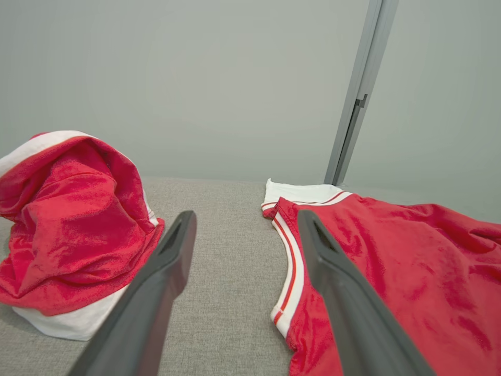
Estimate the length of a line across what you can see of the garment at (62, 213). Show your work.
Physical size ≈ 14.0 cm
Edges: (2, 302), (109, 146)
Size in pixels = √((109 - 2)² + (302 - 146)²) = 189 px
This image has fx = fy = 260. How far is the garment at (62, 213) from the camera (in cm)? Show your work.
Distance from the camera = focal length × physical size / size in pixels = 260 × 14.0 / 189 = 19.3 cm
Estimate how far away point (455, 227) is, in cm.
31.6
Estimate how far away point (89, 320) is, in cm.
18.2
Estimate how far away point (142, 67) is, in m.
0.591
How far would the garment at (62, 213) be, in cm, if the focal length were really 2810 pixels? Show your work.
Distance from the camera = focal length × physical size / size in pixels = 2810 × 14.0 / 189 = 208.1 cm
